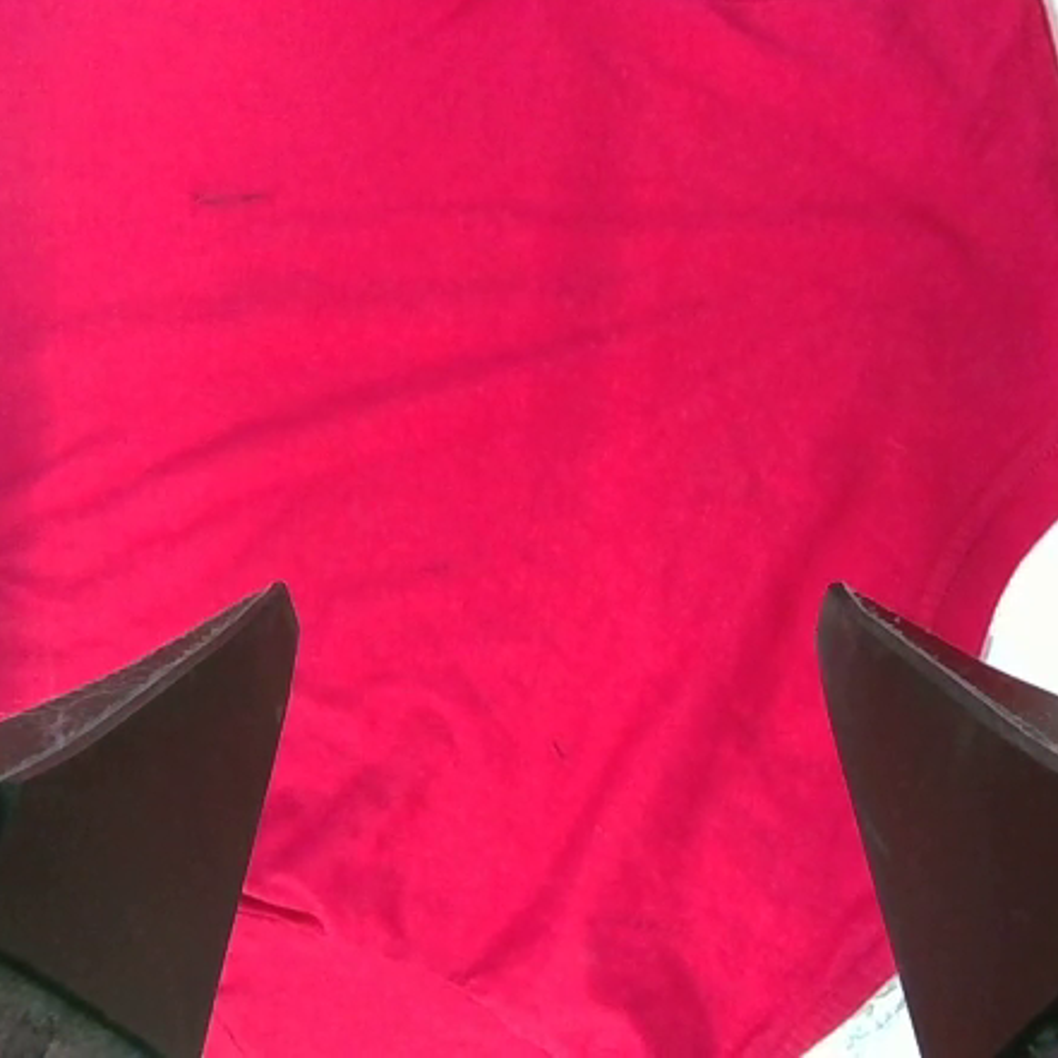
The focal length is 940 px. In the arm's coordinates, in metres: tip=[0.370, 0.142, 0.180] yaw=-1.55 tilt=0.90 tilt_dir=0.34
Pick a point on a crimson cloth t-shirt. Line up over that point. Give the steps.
Crimson cloth t-shirt: at (555, 289)
Spot straight below the gripper: (748, 535)
Offset right in the picture ~ -0.065 m
Offset up in the picture ~ 0.083 m
Picture right, in the arm's axes = (cos(yaw), sin(yaw)) = (cos(-1.55), sin(-1.55)) = (0.021, -1.000)
Picture up, in the arm's axes = (-sin(yaw), cos(yaw)) = (1.000, 0.021)
Move = offset right * picture right + offset up * picture up = -0.065 * (0.021, -1.000) + 0.083 * (1.000, 0.021) = (0.082, 0.067) m
Target = tip + move = (0.370, 0.142) + (0.082, 0.067) = (0.452, 0.209) m
Distance to move = sqrt(0.082**2 + 0.067**2) = 0.106 m
Lined up before the move (within 0.02 m)? 0.106 >= 0.02, so no
